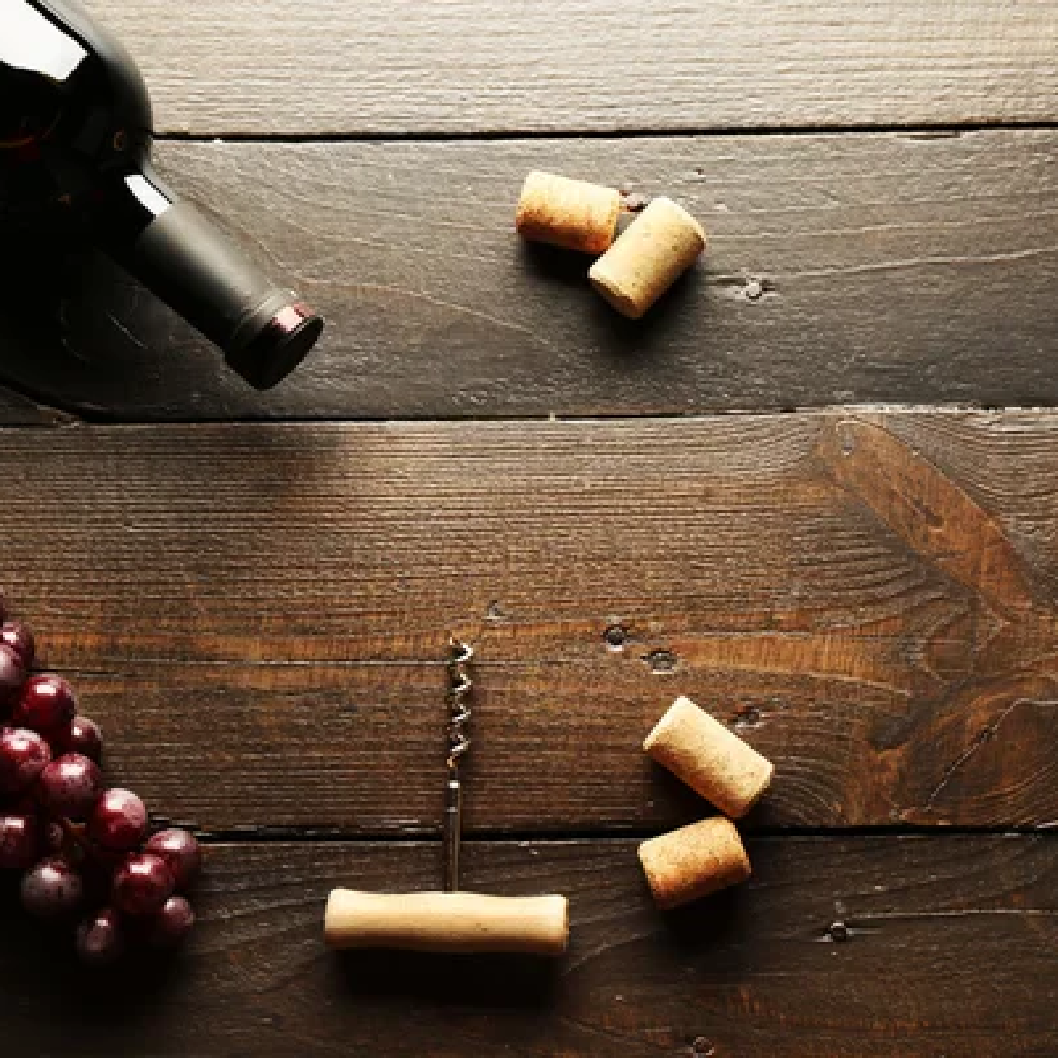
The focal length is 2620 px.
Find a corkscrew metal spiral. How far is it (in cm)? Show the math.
Position in the image: (456, 752)
Endpoints: (450, 890), (458, 638)
Span in pixels = sqrt((458 - 450)**2 + (890 - 638)**2) = 252 px
Actual span ~ 8.2 cm
Depth = focal length * actual span / span in pixels = 2620 * 8.2 / 252 = 85.3 cm
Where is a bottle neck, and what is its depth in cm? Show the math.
Position in the image: (204, 276)
Endpoints: (107, 186), (297, 363)
Span in pixels = sqrt((297 - 107)**2 + (363 - 186)**2) = 260 px
Actual span ~ 8.1 cm
Depth = focal length * actual span / span in pixels = 2620 * 8.1 / 260 = 81.6 cm
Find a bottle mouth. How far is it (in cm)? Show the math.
Position in the image: (276, 345)
Endpoints: (242, 376), (316, 313)
Span in pixels = sqrt((316 - 242)**2 + (376 - 313)**2) = 97 px
Actual span ~ 3.1 cm
Depth = focal length * actual span / span in pixels = 2620 * 3.1 / 97 = 83.7 cm
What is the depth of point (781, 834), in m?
0.854
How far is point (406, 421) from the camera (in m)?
0.867
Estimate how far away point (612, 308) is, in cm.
87.3
